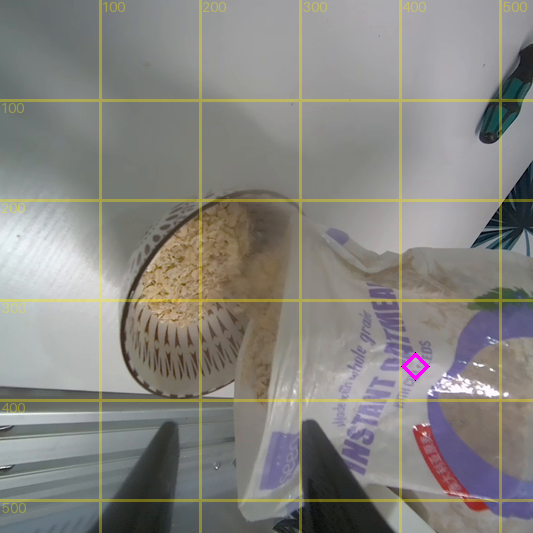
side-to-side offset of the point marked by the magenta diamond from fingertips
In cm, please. right: 7.0cm
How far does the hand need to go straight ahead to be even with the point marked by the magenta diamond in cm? 2.7cm
